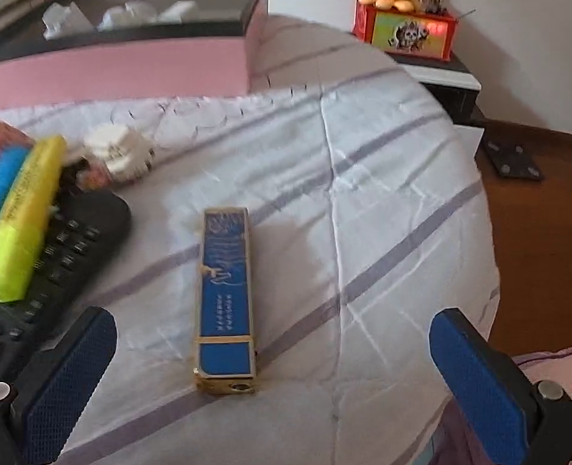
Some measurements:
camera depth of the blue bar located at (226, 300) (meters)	0.13
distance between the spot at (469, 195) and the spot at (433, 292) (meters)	0.08
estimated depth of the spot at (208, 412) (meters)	0.11
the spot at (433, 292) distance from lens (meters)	0.15
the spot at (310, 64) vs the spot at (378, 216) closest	spot at (378, 216)
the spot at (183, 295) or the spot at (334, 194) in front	spot at (183, 295)
